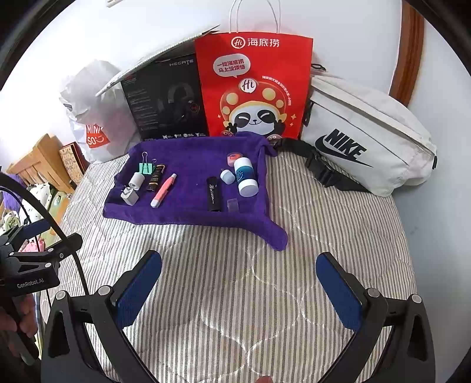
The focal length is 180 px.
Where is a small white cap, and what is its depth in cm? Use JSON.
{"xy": [247, 186], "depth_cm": 31.9}
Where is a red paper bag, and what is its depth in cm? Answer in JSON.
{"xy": [254, 76], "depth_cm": 30.6}
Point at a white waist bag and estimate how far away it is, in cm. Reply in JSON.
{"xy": [357, 127], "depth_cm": 28.6}
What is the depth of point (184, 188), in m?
0.366
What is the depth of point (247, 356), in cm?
18.9
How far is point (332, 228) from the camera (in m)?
0.300
